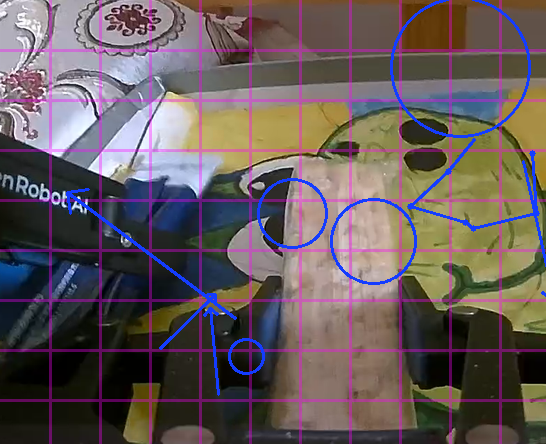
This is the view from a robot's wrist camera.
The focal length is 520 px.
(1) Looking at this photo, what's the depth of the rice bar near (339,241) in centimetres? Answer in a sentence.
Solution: The scene depth at the rice bar near (339,241) is 14.5 centimeters.
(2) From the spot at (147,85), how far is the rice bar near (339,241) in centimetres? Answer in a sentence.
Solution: The spot at (147,85) and the rice bar near (339,241) sit about 19.7 centimeters from each other.
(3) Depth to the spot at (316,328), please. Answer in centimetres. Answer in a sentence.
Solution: In camera coordinates, the spot at (316,328) has a depth of 12.6 centimeters.
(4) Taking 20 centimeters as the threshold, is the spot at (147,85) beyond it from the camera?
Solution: Yes.
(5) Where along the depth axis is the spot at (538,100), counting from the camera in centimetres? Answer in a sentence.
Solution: The spot at (538,100) appears at a camera distance of 24.1 centimeters.
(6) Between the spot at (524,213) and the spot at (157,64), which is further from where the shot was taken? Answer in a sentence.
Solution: As for the spot at (157,64) and the spot at (524,213), the farther away is the spot at (157,64).
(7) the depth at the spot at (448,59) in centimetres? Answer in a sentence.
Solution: The distance between the lens and the spot at (448,59) is 25.5 centimeters.
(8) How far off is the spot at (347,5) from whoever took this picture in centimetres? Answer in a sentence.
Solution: The range from the camera to the spot at (347,5) is 34.4 centimeters.
